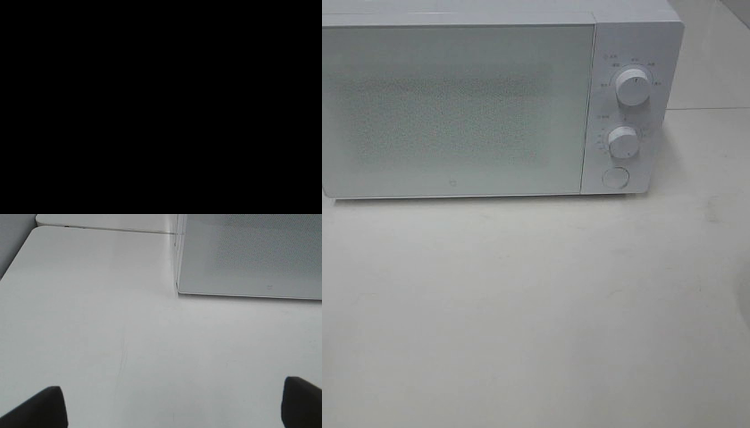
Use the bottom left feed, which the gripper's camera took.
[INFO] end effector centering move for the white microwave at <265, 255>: 159 millimetres right; 32 millimetres up.
